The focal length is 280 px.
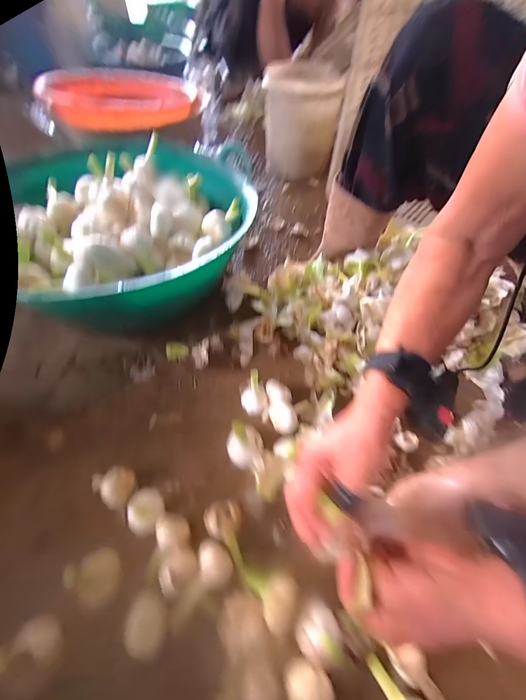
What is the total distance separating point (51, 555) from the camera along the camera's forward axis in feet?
1.128

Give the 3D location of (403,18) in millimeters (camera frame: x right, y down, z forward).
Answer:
(331, -782, 649)

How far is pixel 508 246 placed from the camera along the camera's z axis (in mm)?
249

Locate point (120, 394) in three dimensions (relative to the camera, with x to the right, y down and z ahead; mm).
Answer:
(-243, 76, 471)

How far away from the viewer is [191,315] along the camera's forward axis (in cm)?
53.6

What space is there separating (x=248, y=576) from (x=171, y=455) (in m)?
0.185

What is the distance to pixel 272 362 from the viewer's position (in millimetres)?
505

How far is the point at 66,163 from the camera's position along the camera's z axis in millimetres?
623

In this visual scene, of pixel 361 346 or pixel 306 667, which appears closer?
pixel 306 667

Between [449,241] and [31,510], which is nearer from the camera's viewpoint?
[449,241]

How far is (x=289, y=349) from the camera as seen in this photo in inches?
20.22

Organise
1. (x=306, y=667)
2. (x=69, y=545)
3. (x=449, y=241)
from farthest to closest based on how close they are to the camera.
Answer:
(x=69, y=545)
(x=306, y=667)
(x=449, y=241)

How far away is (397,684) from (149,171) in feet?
2.739

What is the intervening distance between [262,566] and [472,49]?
22.32 inches

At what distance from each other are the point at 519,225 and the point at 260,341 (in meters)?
0.381

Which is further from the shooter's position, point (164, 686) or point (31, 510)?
point (31, 510)

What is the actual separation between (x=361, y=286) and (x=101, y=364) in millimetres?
488

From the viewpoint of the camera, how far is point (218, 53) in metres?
1.492

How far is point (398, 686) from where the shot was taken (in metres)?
0.284

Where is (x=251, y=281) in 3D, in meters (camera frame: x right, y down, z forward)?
(-0.026, -0.158, 0.629)

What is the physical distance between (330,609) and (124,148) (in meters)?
1.023

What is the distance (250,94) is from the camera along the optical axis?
121.5 cm

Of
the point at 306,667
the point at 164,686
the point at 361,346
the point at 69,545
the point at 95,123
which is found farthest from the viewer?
the point at 95,123
